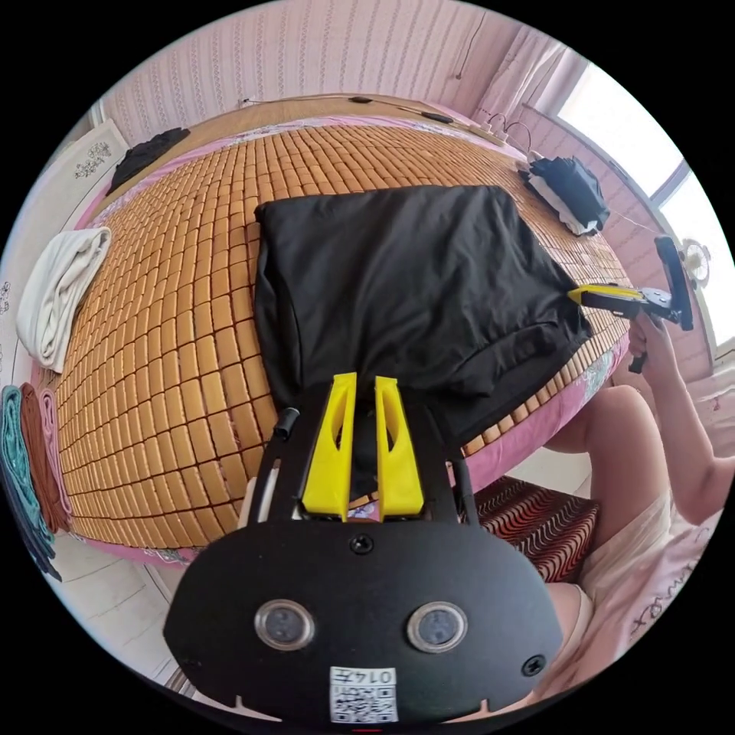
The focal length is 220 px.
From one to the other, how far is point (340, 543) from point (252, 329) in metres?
0.20

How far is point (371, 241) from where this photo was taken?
22.2cm

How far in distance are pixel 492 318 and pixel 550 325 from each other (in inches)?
4.57

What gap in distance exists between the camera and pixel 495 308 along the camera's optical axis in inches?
9.21

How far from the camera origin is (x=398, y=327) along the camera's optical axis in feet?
0.69

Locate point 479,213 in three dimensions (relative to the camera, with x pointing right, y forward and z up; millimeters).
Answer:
(183, 268, 268)

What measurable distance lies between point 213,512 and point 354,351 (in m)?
0.20

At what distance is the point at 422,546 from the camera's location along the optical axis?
0.04 metres

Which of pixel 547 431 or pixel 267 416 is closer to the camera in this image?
pixel 267 416

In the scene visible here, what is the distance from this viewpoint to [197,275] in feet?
0.65

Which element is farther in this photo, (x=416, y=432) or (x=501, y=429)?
(x=501, y=429)

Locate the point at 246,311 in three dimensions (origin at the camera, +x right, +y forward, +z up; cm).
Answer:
(-12.6, 19.6, 6.5)

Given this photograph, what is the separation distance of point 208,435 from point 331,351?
0.464 ft

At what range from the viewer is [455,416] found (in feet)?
0.65

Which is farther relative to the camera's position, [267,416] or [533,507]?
[533,507]

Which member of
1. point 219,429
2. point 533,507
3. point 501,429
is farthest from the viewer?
point 533,507

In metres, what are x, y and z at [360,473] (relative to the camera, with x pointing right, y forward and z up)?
(-0.007, 0.173, -0.083)

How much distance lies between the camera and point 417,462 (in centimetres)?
7.4

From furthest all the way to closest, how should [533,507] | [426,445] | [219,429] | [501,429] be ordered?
[533,507] → [501,429] → [219,429] → [426,445]

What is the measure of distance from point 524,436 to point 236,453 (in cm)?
30.7

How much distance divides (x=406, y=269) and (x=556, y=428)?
30.8 centimetres

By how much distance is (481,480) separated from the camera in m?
0.20

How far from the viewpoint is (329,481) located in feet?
0.22
